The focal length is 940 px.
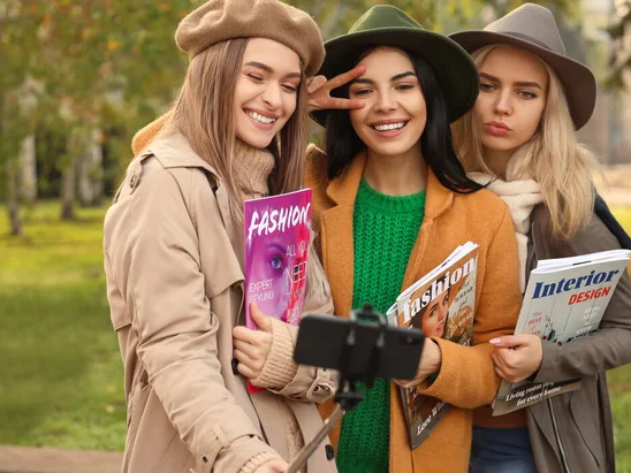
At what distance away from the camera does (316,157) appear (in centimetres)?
304

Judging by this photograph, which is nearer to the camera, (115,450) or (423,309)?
(423,309)

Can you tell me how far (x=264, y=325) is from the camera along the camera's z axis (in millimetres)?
2257

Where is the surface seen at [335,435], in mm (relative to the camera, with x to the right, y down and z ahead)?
(58, 577, 2727)

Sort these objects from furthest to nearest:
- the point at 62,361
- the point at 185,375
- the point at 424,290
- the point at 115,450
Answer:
the point at 62,361, the point at 115,450, the point at 424,290, the point at 185,375

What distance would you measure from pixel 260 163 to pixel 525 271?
87 cm

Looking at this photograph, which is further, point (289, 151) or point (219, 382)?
point (289, 151)

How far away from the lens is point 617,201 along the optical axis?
2310cm

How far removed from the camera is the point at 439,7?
24.1ft

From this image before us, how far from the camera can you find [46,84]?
27.4 ft

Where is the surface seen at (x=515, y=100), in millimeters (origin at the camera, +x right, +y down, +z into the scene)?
(619, -421, 2923)

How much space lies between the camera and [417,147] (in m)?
2.89

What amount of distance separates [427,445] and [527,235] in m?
0.69

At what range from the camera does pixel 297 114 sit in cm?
253

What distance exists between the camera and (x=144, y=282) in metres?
2.11

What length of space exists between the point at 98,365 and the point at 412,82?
5395mm

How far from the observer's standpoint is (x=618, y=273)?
2.69m

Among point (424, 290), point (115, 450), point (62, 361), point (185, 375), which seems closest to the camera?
point (185, 375)

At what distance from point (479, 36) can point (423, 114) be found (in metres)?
0.37

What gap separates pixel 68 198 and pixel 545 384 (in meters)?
17.6

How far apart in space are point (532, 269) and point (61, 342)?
6.30 meters

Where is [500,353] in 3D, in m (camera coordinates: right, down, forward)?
(0.52, 0.33, 2.64)

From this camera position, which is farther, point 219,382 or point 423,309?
point 423,309
